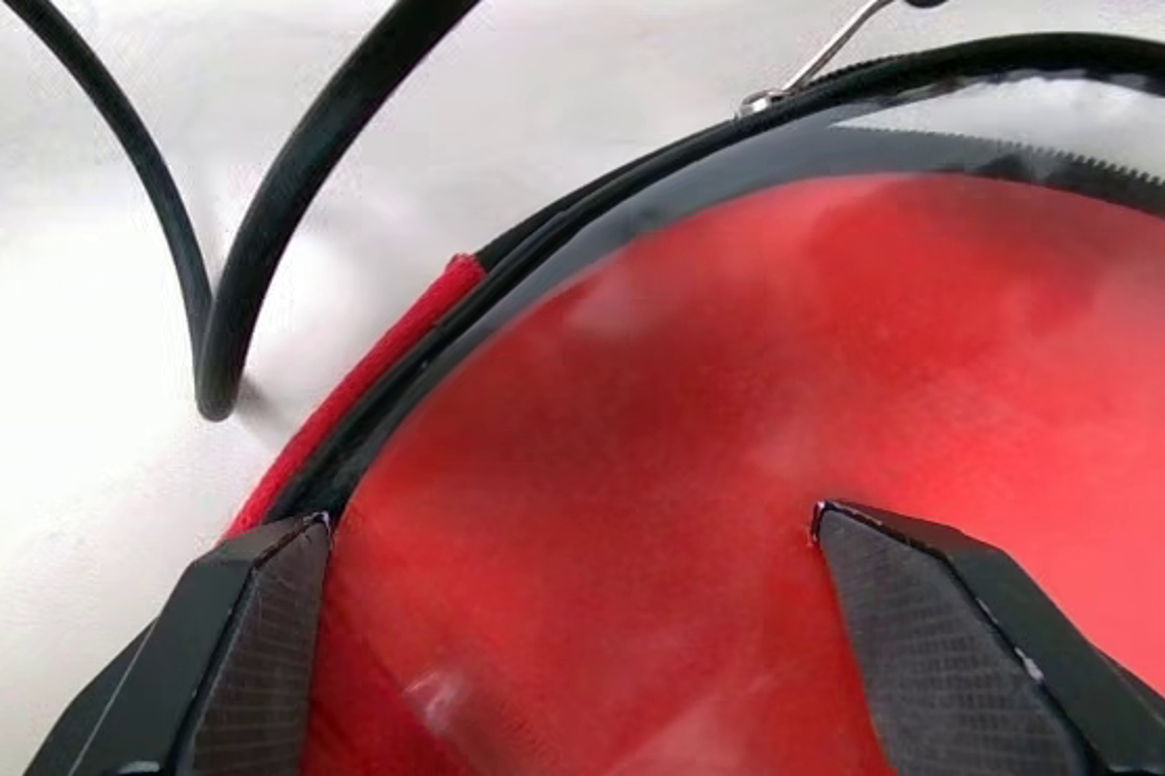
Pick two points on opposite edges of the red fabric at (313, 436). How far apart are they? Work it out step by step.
True span ≈ 4.8 cm
Opposite edges: (226, 533), (474, 259)
Span in pixels = √((474 - 226)² + (533 - 259)²) = 370 px
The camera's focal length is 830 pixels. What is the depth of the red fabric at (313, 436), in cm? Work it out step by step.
Depth = focal length × true span / span in pixels = 830 × 4.8 / 370 = 10.8 cm
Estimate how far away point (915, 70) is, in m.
0.136
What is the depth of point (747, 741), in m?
0.094
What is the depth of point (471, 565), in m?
0.099
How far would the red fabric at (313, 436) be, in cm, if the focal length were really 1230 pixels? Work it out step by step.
Depth = focal length × true span / span in pixels = 1230 × 4.8 / 370 = 16.0 cm
